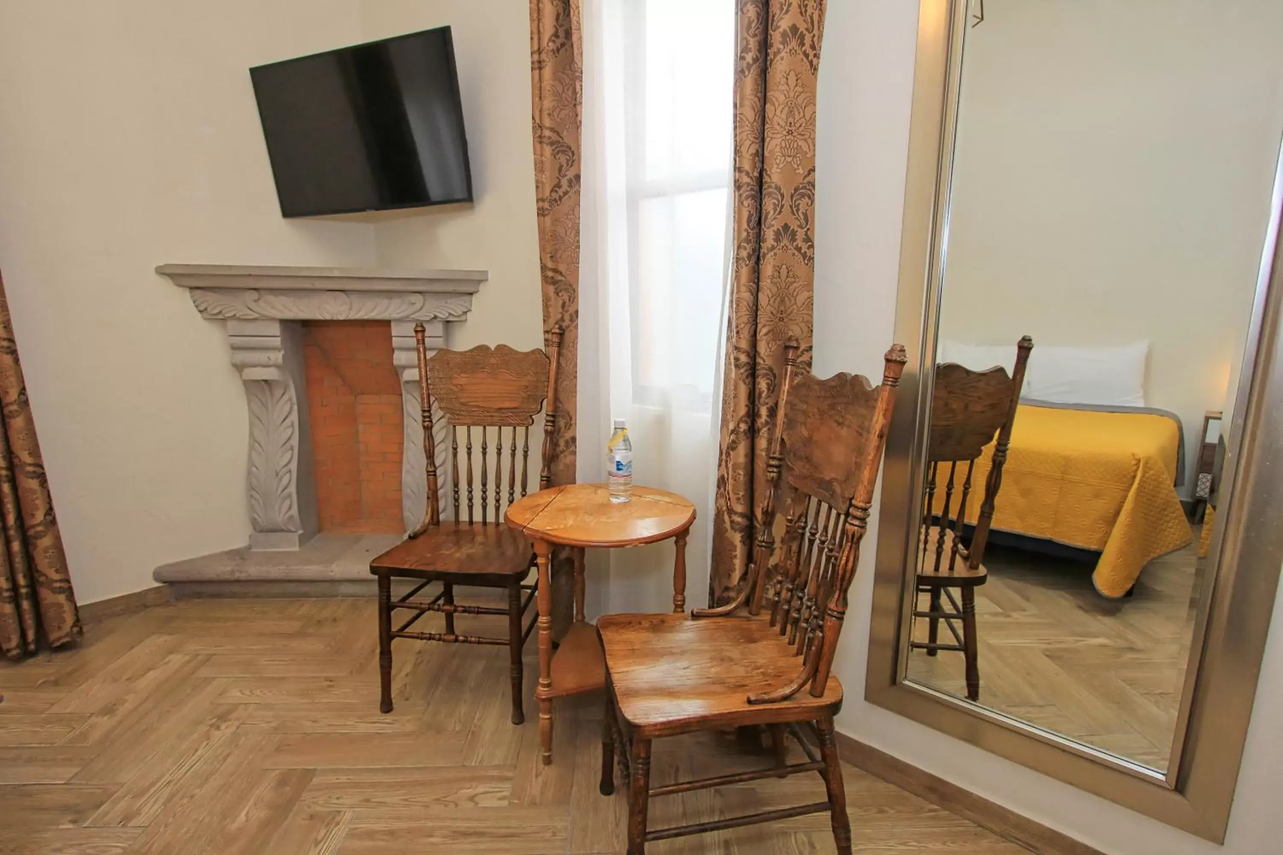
(1) Please tell me the depth of the plastic water bottle as seen from the camera.
Solution: I'd say 1.83 m.
(2) what is distance of pixel (69, 263) to the camera
Solution: That's 2.29 m.
(3) I want to know how far pixel (1257, 434) is from the camera.
Solution: 1.23 m or so.
(4) What's the straight distance from the plastic water bottle seen at (620, 463) over to pixel (69, 263)?
Solution: Approximately 1.92 m.
(5) Estimate how far from the lens pixel (979, 0) is.
Solution: About 1.43 m.
(6) What depth does the camera see pixel (1188, 727) at?
Solution: 1.33 m from the camera.
